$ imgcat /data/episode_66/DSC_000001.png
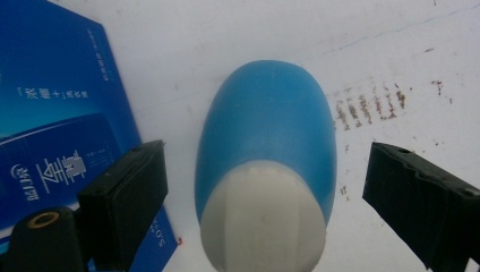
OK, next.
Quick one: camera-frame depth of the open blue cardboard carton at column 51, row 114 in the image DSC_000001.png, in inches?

6.2

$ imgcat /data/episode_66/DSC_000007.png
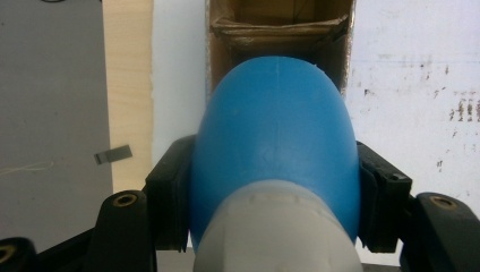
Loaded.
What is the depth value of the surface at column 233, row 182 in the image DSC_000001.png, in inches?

2.6

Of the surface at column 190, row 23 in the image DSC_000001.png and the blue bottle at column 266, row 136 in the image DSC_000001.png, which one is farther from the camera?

surface at column 190, row 23 in the image DSC_000001.png

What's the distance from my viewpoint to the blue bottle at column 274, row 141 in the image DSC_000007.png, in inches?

2.9

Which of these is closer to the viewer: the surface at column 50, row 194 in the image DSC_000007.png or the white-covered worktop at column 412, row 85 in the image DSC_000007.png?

white-covered worktop at column 412, row 85 in the image DSC_000007.png

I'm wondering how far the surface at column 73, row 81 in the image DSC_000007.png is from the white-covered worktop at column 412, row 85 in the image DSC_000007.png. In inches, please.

47.5

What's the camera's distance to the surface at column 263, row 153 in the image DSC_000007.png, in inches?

2.8

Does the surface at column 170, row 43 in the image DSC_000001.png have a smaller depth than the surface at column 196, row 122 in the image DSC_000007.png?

yes

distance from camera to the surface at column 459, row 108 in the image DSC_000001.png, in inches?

8.9

